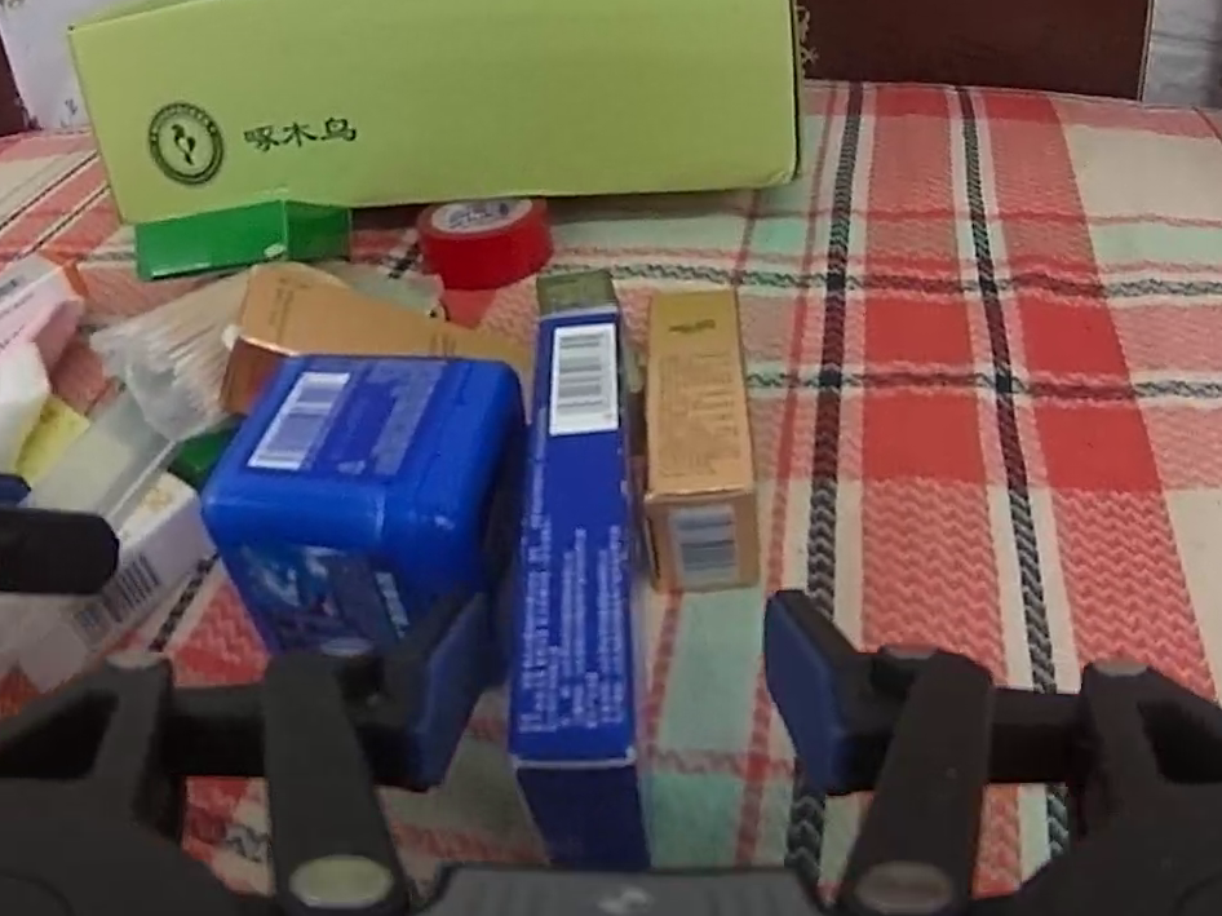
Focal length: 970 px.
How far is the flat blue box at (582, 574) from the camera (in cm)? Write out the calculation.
True size ≈ 1.9 cm
Endpoints: (515, 577), (635, 572)
Apparent size = √((635 − 515)² + (577 − 572)²) = 120 px
Distance from the camera = focal length × true size / apparent size = 970 × 1.9 / 120 = 15.4 cm
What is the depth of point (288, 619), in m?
0.19
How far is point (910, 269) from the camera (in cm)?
31.2
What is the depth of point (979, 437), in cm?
24.6
